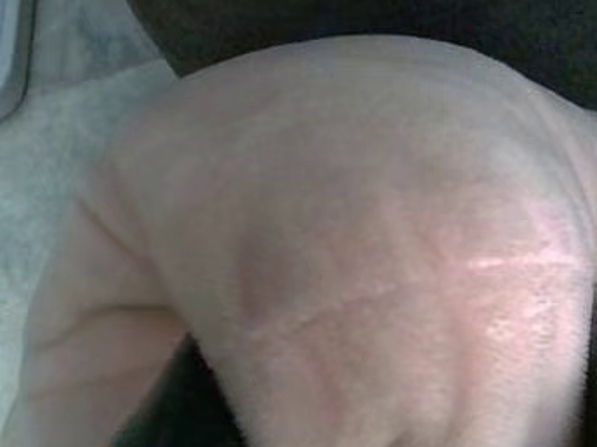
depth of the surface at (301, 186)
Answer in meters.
roughly 0.067 m
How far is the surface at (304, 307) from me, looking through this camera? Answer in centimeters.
roughly 6.2 cm
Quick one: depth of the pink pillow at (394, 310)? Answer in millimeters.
roughly 62 mm
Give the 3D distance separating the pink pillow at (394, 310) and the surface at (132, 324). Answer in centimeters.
roughly 5.4 cm
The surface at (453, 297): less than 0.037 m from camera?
no
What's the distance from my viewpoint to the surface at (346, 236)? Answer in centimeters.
roughly 6.4 cm
